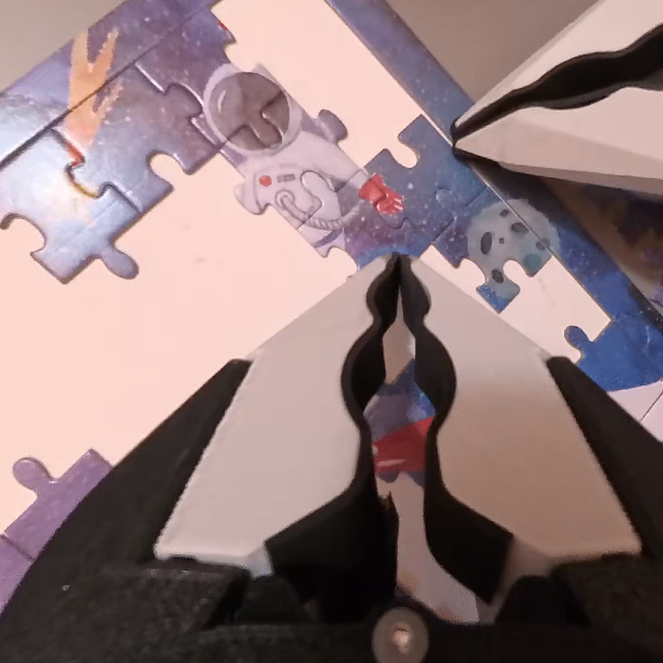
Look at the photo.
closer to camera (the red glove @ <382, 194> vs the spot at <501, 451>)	The spot at <501, 451>
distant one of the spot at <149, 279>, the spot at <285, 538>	The spot at <149, 279>
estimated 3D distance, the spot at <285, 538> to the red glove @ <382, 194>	11 cm
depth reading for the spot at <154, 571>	7 cm
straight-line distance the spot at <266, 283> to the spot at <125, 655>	10 cm
